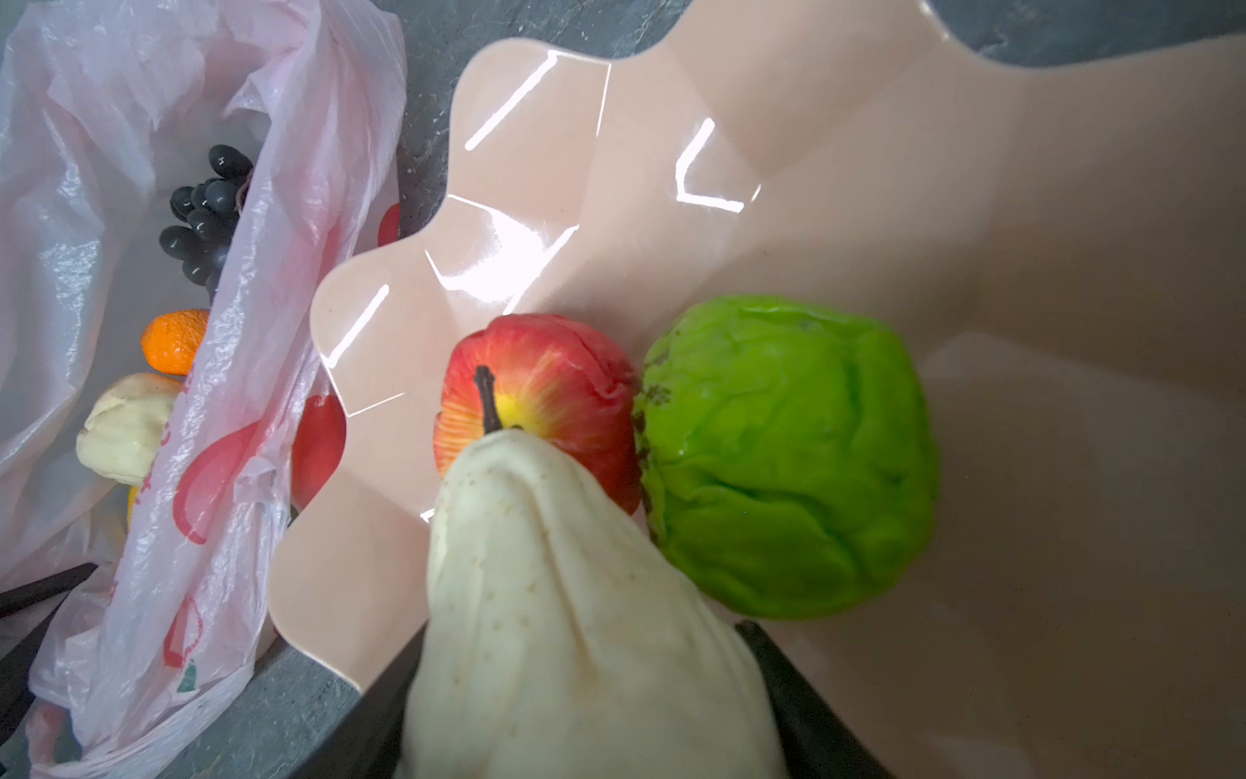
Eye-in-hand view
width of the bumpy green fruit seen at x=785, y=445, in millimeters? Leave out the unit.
58
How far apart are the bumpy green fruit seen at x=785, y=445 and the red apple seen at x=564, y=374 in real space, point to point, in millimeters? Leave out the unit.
54
